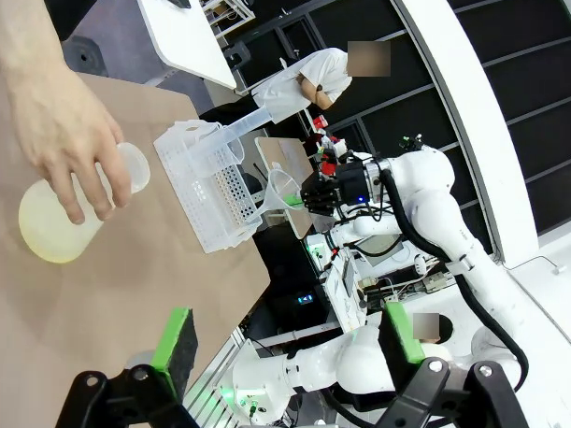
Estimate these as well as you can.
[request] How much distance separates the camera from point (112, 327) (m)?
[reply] It's roughly 0.407 metres from the lens.
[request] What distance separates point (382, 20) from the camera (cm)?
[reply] I'd say 419.2 centimetres.
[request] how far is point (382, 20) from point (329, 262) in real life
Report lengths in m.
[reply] 3.997 metres
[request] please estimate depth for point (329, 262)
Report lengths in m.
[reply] It's roughly 1.909 metres from the lens.
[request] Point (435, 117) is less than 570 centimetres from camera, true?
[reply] yes
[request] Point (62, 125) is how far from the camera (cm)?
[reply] Roughly 22.8 centimetres.
